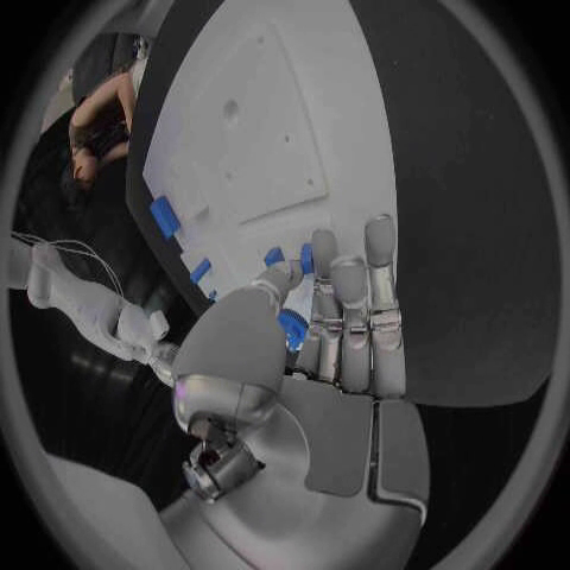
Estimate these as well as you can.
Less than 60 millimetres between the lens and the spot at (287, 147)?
no
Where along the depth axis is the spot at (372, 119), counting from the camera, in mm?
Its depth is about 71 millimetres.
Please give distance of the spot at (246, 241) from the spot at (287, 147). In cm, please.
Somewhere around 10.7 centimetres.
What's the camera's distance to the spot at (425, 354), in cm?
Close to 15.9 centimetres.
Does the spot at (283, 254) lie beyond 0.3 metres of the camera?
no
